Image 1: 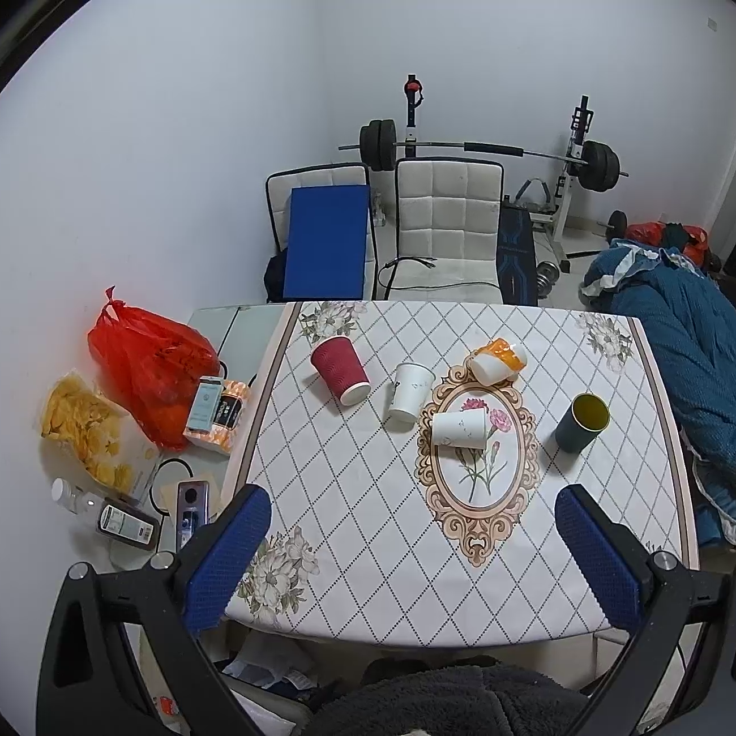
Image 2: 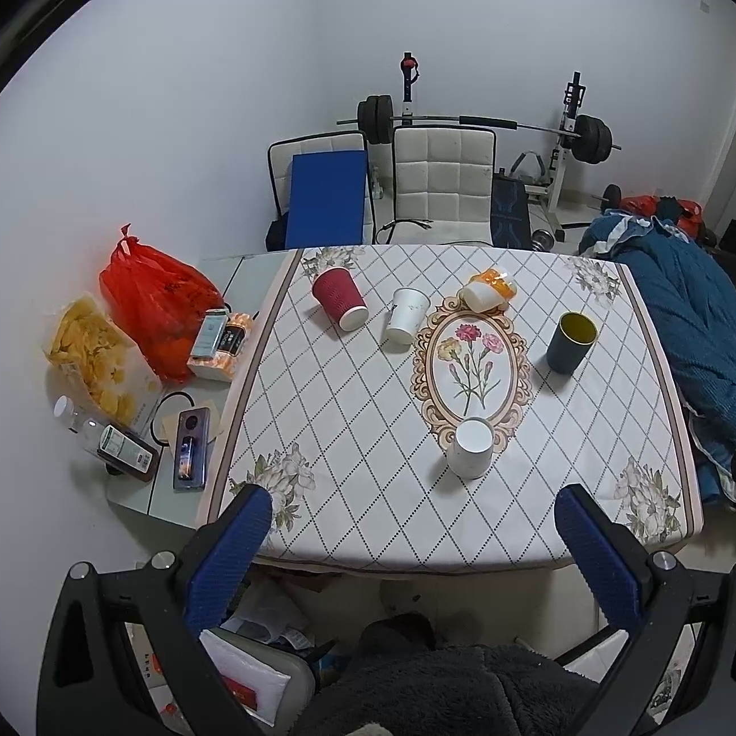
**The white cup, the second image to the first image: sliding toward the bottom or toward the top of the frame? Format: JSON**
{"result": "toward the bottom"}

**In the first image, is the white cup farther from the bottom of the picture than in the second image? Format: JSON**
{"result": "no"}

